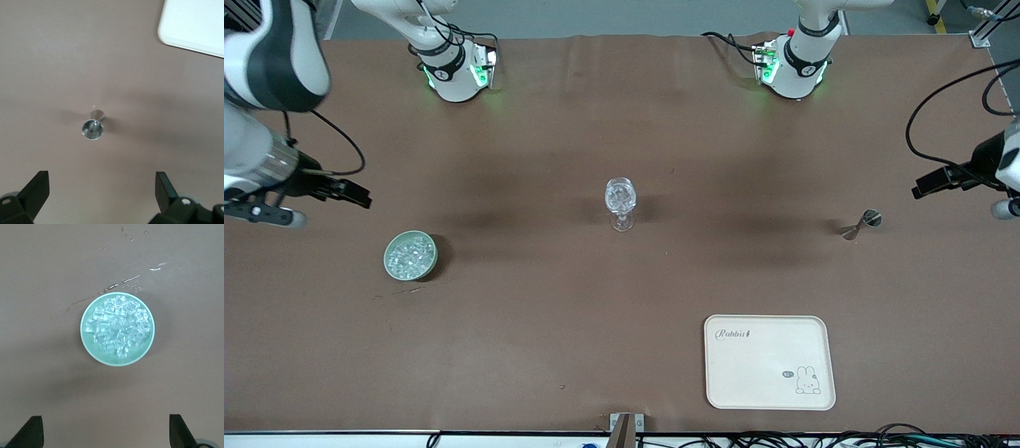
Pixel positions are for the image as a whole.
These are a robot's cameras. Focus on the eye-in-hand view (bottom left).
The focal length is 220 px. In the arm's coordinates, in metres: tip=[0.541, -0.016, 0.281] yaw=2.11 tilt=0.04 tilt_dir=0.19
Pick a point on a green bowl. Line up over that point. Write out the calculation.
Green bowl: at (117, 330)
Going straight down, the gripper lands at: (115, 351)
Offset right in the image: about 0.005 m
Offset up in the image: about 0.041 m
Image right, in the arm's axes = (cos(yaw), sin(yaw)) = (cos(2.11), sin(2.11)) = (-0.513, 0.858)
Image up, in the arm's axes = (-sin(yaw), cos(yaw)) = (-0.858, -0.513)
Move = offset right * image right + offset up * image up = 0.005 * (-0.513, 0.858) + 0.041 * (-0.858, -0.513) = (-0.038, -0.017) m
New position = tip + move = (0.541, -0.016) + (-0.038, -0.017) = (0.503, -0.033) m
Length of the move = sqrt((-0.038)^2 + (-0.017)^2) = 0.042 m
Lined up before the move (within 0.02 m)? 0.042 >= 0.02, so no
